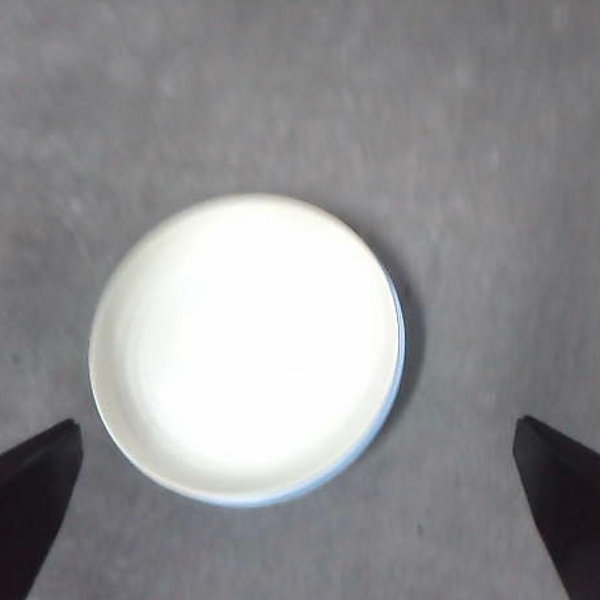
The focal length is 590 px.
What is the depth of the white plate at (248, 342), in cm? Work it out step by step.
True span ≈ 20.2 cm
Edge pixels: (118, 446), (372, 256)
Span in the image = √((372 - 118)² + (446 - 256)²) = 317 px
Depth = focal length × true span / span in the image = 590 × 20.2 / 317 = 37.6 cm
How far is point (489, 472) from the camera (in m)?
0.342
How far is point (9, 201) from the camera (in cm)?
51.5
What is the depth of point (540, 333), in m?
0.362
